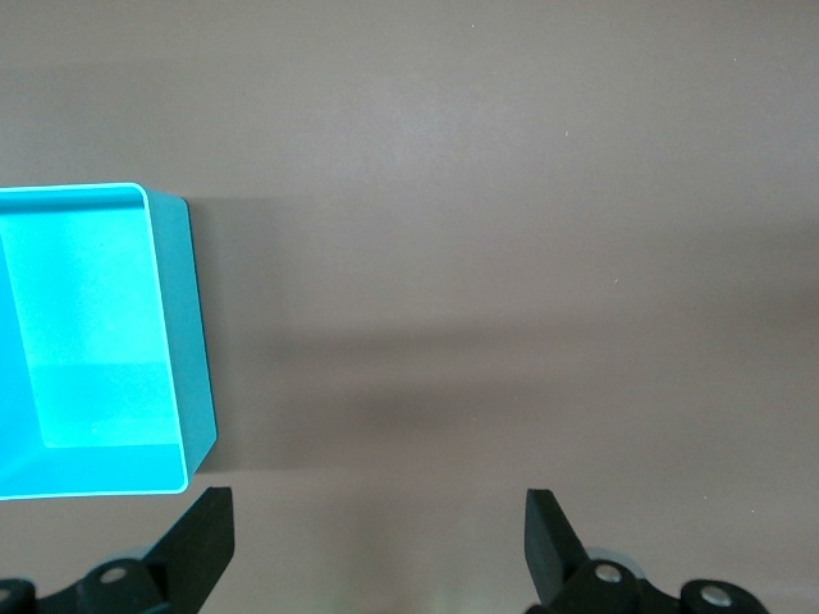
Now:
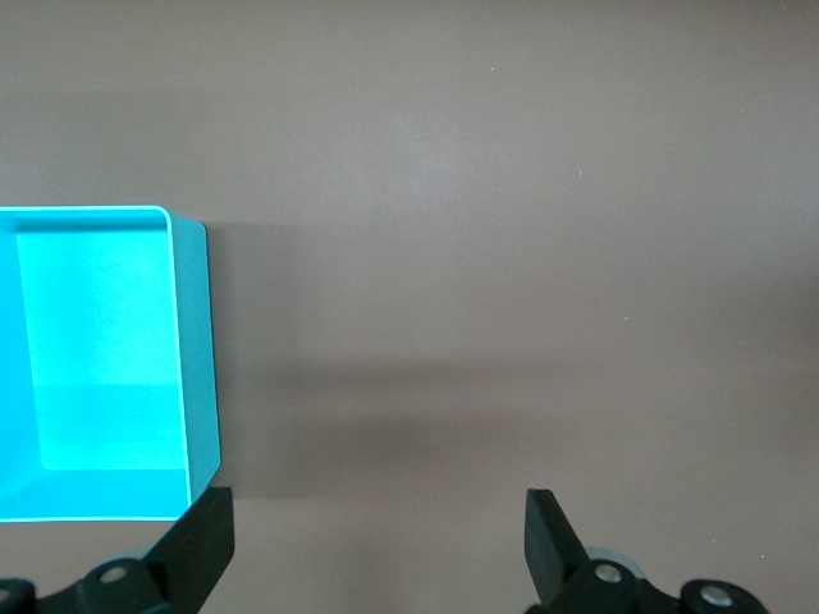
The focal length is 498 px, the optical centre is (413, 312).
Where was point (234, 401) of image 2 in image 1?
[226, 375]
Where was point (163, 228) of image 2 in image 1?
[141, 205]
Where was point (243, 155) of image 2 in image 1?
[221, 127]
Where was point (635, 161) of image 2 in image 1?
[623, 119]
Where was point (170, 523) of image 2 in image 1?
[172, 496]
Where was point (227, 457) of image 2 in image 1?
[222, 430]
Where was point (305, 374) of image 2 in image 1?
[295, 347]
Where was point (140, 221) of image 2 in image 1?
[119, 199]
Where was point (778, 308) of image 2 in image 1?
[771, 266]
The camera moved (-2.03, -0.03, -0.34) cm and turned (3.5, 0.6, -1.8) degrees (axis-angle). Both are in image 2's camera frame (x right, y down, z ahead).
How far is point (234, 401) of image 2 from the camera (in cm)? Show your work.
In image 1: (226, 375)
Lens distortion: small
Without the rotation = (226, 375) rotated by (-3.5, -0.6, 1.8) degrees = (216, 400)
Shift in x = 216 - 234 = -18 px
Pixels from centre = 216 - 413 = -197 px
Depth = (focal length * move right - pixels from centre * move ahead) / shift = (498 * (-2.03) - (-197) * (-0.34)) / (-18) = (-1010.94 - 66.98) / (-18) = -1077.92 / (-18) = 59.9 cm
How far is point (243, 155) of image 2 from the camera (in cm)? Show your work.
In image 1: (221, 127)
Lens distortion: small
Without the rotation = (221, 127) rotated by (-3.5, -0.6, 1.8) degrees = (224, 154)
Shift in x = 224 - 243 = -19 px
Pixels from centre = 224 - 413 = -189 px
Depth = (focal length * move right - pixels from centre * move ahead) / shift = (498 * (-2.03) - (-189) * (-0.34)) / (-19) = (-1010.94 - 64.26) / (-19) = -1075.2 / (-19) = 56.6 cm
